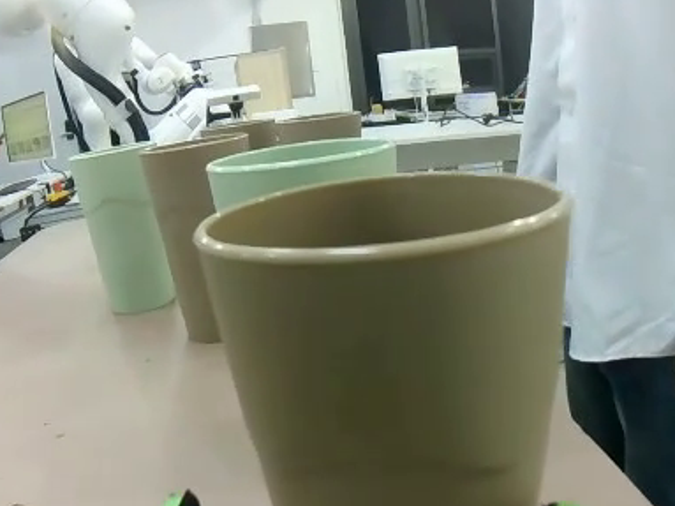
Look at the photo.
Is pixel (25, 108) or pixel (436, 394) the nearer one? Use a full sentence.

Weighing pixel (25, 108) against pixel (436, 394) for camera distance, the nearer is pixel (436, 394).

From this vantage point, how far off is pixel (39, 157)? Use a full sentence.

The distance from the camera to pixel (39, 157) comes out to 3.21 m.

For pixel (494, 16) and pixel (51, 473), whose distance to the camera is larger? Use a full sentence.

Looking at pixel (494, 16) and pixel (51, 473), the one further back is pixel (494, 16).

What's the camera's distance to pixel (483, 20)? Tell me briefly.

Looking through the camera, pixel (483, 20) is about 6.24 m away.

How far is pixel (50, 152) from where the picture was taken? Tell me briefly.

Along the camera's viewing axis, pixel (50, 152) is 3.14 m out.

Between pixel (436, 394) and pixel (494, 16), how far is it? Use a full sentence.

Measured point to point, pixel (494, 16) and pixel (436, 394) are 6.83 m apart.

